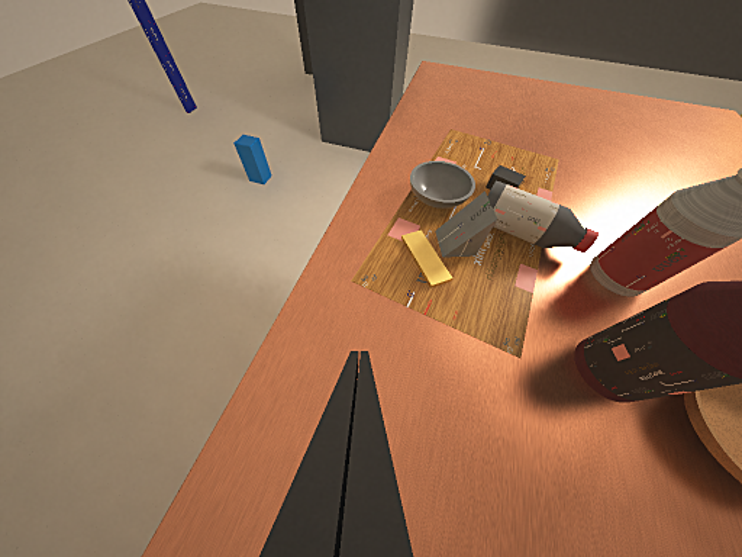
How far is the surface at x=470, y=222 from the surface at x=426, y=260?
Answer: About 7.2 centimeters
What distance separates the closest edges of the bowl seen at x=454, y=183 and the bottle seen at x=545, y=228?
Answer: About 2.1 centimeters
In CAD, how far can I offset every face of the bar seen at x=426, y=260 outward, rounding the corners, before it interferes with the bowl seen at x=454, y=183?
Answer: About 4.3 centimeters
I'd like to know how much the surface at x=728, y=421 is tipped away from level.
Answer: About 0 deg
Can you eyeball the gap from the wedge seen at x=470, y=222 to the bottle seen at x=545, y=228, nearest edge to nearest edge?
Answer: About 1.2 centimeters
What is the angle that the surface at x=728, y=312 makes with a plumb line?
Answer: About 31 deg
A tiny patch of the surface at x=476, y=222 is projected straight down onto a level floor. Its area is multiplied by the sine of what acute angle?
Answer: About 34 deg
